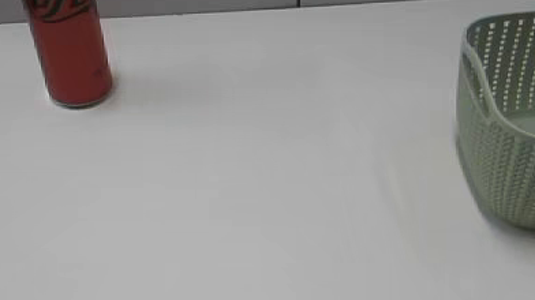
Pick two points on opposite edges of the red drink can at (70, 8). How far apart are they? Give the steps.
Physical span ≈ 5.2 cm
Endpoints: (29, 19), (95, 3)
Span in the image = √((95 − 29)² + (19 − 3)²) = 68 px
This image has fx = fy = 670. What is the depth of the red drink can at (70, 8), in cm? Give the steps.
Distance = focal length × physical span / span in the image = 670 × 5.2 / 68 = 51.2 cm
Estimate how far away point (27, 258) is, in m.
0.440
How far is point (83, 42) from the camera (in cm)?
53.5
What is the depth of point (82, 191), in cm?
48.7
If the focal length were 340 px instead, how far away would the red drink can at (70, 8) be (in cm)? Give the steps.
Distance = focal length × physical span / span in the image = 340 × 5.2 / 68 = 26.0 cm
